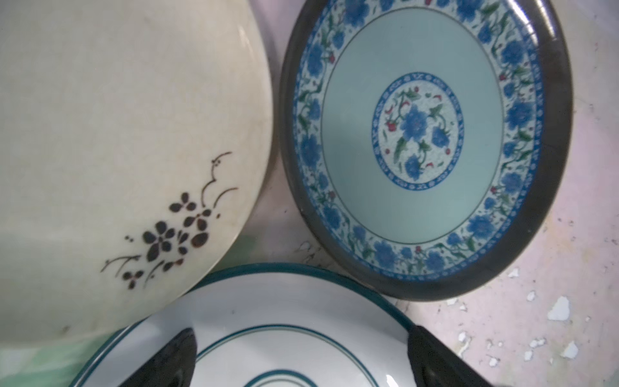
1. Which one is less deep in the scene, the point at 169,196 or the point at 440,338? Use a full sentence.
In the comparison between the point at 169,196 and the point at 440,338, the closer to the camera is the point at 169,196.
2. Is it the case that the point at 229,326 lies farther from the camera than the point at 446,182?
No.
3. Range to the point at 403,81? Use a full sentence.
From the lens, the point at 403,81 is about 10.8 centimetres away.
